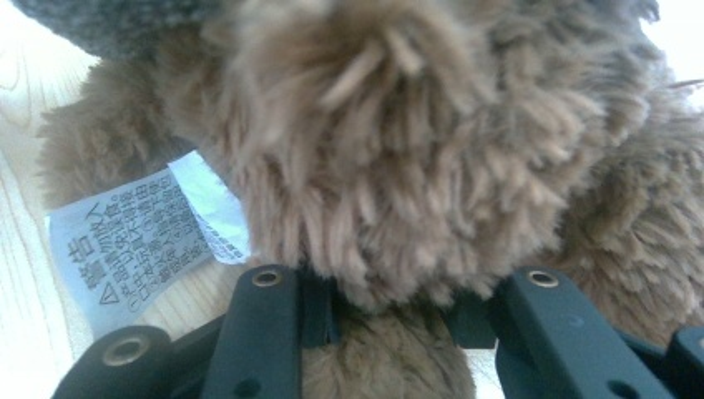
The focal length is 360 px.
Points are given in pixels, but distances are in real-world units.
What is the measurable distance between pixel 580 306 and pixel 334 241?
0.05m

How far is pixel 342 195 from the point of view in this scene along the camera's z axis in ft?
0.23

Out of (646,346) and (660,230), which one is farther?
(660,230)

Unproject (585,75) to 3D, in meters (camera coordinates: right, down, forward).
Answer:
(0.044, -0.023, 0.068)

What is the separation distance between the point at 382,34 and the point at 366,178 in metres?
0.03

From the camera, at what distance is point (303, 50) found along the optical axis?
0.230ft

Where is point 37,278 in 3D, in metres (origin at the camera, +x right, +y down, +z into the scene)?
(-0.115, 0.029, 0.132)

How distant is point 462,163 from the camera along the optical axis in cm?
6.6

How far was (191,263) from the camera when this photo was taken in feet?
0.39

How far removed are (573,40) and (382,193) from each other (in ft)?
0.15

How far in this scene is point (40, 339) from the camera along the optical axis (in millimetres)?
118

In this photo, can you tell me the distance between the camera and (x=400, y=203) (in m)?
0.07

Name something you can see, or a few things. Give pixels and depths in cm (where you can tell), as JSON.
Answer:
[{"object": "bear", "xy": [415, 142], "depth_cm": 6.6}, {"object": "white care label", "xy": [132, 241]}]

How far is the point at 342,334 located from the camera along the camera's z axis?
8.1 cm

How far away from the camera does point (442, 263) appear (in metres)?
0.07

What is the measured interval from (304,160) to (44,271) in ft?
0.42
